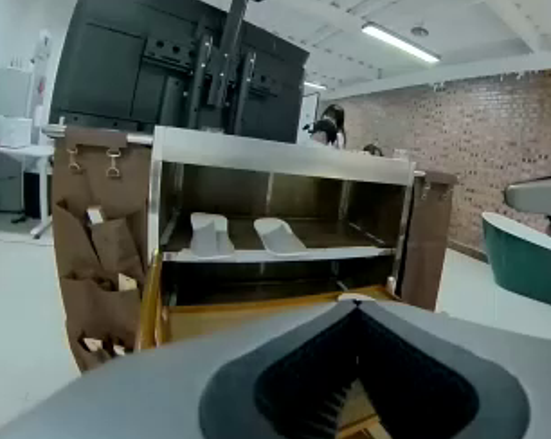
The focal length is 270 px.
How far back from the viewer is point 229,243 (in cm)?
79.1

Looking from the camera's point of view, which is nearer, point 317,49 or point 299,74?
point 299,74

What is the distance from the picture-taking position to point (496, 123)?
8.624 ft

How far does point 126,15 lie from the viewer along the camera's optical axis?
0.92 metres

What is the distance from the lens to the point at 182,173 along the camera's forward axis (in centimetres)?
109.3

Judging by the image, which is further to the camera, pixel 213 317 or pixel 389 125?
pixel 389 125

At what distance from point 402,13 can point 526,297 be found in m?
3.86

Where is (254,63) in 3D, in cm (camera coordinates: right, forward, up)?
(-14.2, 129.4, 79.3)

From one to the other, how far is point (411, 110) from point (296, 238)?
4.43m

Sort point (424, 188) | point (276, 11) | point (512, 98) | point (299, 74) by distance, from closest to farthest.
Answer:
point (424, 188) → point (299, 74) → point (512, 98) → point (276, 11)

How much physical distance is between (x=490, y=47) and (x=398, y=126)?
6.947ft

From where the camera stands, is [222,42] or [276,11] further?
[276,11]

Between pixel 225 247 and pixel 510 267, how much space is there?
2.80 m

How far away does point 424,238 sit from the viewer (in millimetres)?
917

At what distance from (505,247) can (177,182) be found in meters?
2.85

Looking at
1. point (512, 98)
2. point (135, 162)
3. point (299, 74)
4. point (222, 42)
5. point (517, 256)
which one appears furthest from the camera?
point (512, 98)

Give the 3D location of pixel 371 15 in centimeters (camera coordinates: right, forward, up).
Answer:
(121.0, 299.1, 288.8)

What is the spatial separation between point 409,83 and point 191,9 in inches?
171.65

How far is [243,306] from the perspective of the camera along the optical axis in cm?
73.7

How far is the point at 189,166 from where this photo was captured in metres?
1.09

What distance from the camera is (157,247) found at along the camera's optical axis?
0.70 meters

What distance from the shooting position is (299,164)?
2.359 ft

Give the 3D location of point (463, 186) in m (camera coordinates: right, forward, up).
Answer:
(2.565, 3.125, 0.398)
